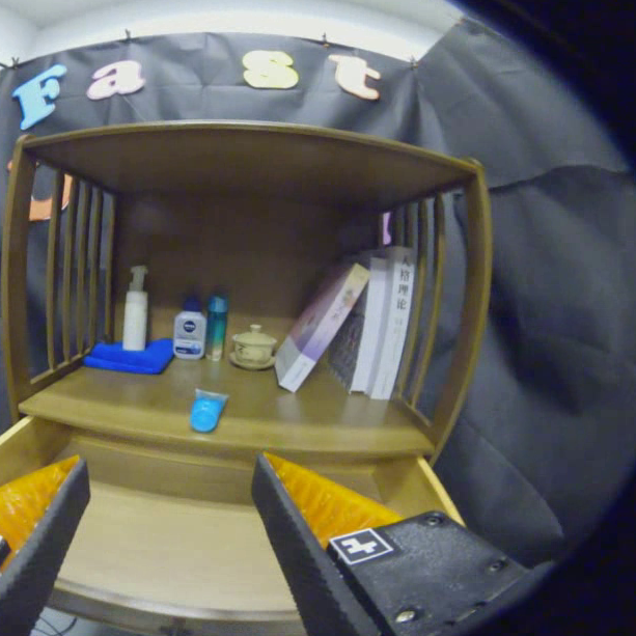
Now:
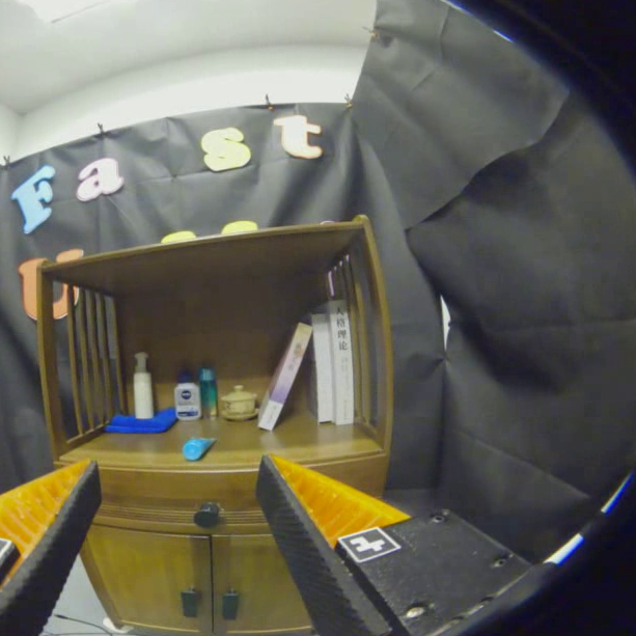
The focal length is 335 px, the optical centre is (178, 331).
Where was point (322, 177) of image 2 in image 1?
[374, 118]
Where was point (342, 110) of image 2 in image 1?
[406, 67]
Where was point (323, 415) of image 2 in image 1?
[356, 383]
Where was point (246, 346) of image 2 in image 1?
[270, 277]
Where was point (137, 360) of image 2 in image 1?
[133, 275]
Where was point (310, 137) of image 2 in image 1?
[368, 80]
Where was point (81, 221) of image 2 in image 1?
[88, 118]
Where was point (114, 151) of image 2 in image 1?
[139, 56]
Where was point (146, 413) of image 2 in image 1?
[136, 344]
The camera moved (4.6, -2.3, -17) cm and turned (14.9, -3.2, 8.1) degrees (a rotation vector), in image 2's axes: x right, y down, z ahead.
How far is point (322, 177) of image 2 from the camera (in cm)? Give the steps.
Match in image 1: (374, 118)
Lens distortion: too large to triangulate
Depth ≈ 114.0 cm
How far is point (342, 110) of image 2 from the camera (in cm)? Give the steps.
Match in image 1: (406, 67)
Lens distortion: too large to triangulate
Depth ≈ 109.3 cm
